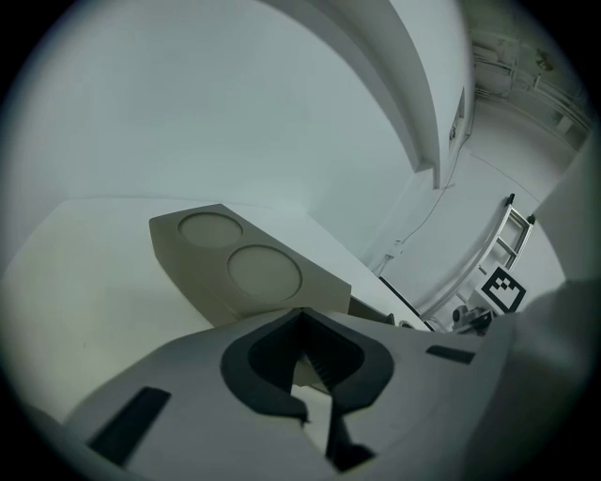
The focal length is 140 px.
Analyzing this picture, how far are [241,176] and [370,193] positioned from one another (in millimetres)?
693

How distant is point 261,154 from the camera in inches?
13.32

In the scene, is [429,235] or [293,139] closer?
[293,139]

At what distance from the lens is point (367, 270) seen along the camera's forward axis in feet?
1.249

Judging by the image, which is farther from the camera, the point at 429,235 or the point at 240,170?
the point at 429,235

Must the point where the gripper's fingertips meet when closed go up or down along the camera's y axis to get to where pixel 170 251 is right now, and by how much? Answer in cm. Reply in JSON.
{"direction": "up", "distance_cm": 4.3}

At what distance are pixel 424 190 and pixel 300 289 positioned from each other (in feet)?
4.972

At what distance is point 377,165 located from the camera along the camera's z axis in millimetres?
628

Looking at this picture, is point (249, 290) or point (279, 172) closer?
point (249, 290)

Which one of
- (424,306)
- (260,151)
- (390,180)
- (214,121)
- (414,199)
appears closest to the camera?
(214,121)

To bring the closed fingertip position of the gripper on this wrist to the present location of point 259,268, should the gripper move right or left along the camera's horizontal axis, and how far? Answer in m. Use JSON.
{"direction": "left", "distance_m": 0.047}

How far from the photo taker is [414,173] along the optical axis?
37.37 inches

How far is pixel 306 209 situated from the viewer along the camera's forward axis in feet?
1.812

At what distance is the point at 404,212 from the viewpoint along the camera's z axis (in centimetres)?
114.3

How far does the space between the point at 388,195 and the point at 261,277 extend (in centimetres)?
108.0

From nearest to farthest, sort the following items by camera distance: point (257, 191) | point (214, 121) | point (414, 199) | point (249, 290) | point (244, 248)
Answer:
point (249, 290), point (244, 248), point (214, 121), point (257, 191), point (414, 199)

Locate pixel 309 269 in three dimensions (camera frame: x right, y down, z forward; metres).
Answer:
(0.009, 0.030, 0.147)

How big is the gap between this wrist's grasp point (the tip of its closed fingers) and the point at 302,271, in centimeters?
3.9

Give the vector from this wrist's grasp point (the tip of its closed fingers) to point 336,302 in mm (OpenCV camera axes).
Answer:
(27, 7, 19)

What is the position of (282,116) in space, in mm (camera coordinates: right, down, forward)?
(-48, -324, 301)

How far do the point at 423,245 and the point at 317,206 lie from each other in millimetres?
1375

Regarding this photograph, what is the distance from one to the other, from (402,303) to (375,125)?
2.218 ft

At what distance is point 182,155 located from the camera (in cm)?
23.5

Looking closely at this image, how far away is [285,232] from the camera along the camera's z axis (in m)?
0.355

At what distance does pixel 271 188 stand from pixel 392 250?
4.815 feet

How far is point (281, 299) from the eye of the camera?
115 mm

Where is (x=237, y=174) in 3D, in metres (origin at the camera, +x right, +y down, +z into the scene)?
(-0.167, -0.174, 0.336)
